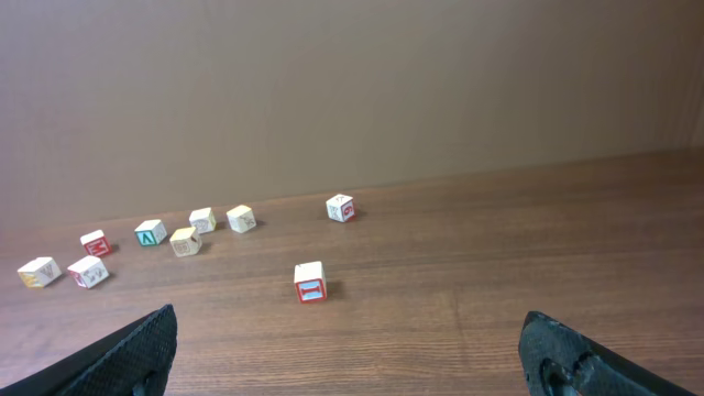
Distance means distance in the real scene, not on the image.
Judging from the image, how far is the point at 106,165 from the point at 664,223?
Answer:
It comes to 0.845 m.
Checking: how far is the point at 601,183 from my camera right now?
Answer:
Approximately 0.525 m.
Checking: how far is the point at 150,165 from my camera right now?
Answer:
Depth: 0.636 m.
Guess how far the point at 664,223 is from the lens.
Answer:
0.416 m or so.
